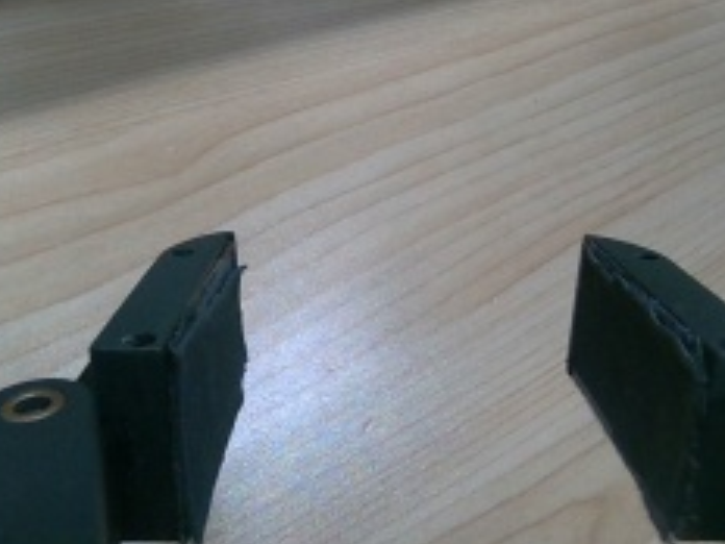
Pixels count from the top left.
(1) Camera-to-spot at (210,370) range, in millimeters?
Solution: 90 millimeters.
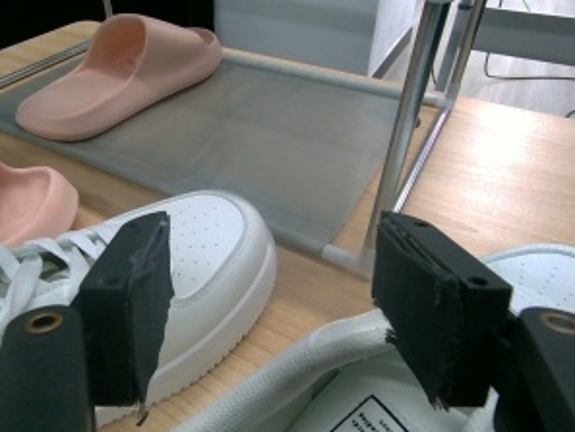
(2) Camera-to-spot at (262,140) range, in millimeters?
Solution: 394 millimeters.
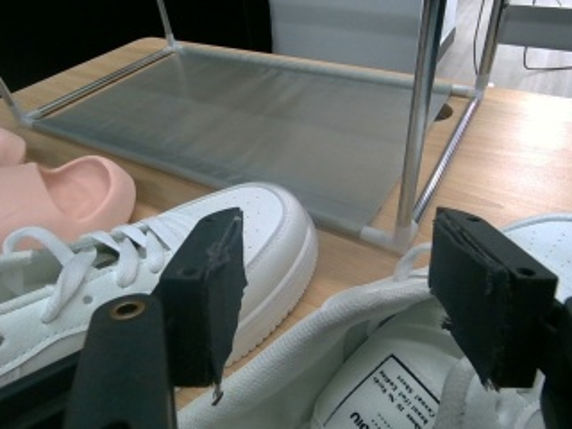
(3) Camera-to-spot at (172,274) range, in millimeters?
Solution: 74 millimeters.
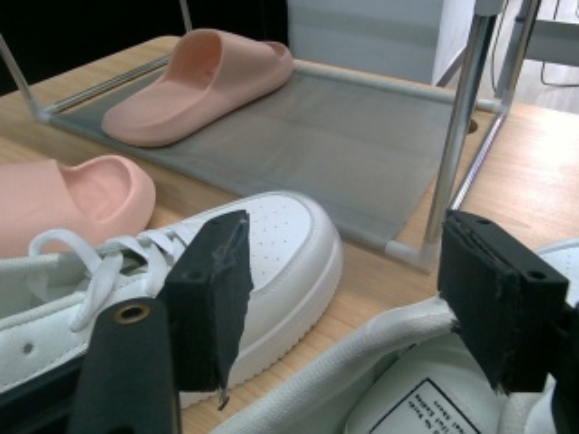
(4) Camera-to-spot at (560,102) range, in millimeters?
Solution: 1716 millimeters.
